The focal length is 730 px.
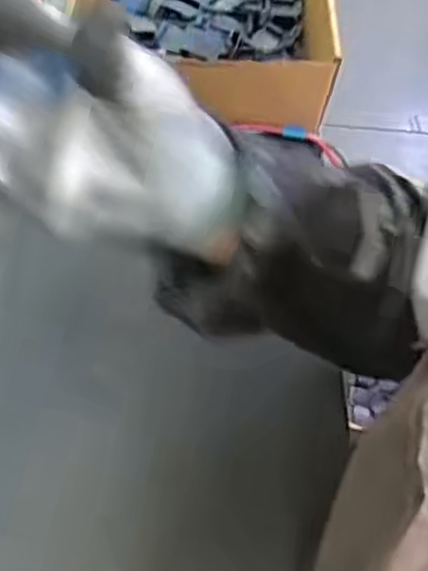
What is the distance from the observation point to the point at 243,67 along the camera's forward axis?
0.559 meters

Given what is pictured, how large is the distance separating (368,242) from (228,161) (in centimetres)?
9.4

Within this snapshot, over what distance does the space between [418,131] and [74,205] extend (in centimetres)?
157.7

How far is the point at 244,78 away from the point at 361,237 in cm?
23.8

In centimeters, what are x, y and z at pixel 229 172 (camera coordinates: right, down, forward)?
(0.7, -5.3, 33.5)

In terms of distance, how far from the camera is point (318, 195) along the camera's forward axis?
1.238ft

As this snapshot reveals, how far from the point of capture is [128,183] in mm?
305

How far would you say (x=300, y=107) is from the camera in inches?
23.51

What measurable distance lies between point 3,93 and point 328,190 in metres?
0.183

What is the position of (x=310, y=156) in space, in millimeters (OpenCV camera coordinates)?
(83, -113, 628)

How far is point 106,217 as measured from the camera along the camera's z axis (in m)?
0.315

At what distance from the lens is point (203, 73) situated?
0.560m

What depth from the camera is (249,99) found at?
588mm

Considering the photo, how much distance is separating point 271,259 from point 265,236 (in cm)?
1.4

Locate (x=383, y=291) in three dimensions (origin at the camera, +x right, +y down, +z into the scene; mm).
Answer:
(88, 1, 394)

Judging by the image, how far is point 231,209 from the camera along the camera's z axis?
343 mm

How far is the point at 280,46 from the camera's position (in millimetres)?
652
